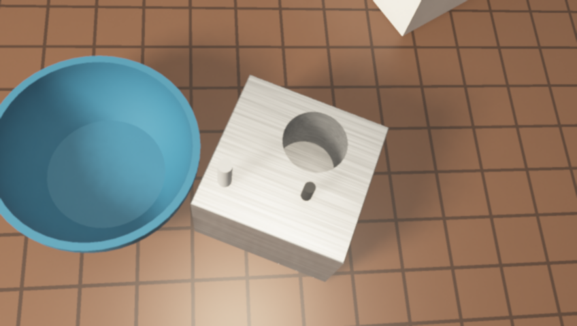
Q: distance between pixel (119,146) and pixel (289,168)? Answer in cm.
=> 10.4
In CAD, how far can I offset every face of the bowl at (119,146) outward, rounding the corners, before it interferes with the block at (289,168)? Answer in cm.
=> 0.4
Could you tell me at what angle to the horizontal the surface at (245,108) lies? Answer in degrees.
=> 0
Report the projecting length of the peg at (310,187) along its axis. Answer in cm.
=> 1.3
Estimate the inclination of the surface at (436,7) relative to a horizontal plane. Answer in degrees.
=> 90
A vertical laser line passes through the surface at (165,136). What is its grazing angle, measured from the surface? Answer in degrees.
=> 38
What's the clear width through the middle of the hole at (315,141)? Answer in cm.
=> 3.3
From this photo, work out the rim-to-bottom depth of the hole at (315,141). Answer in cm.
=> 3.9
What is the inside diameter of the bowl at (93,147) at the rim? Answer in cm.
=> 9.6
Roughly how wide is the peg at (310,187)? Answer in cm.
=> 0.6
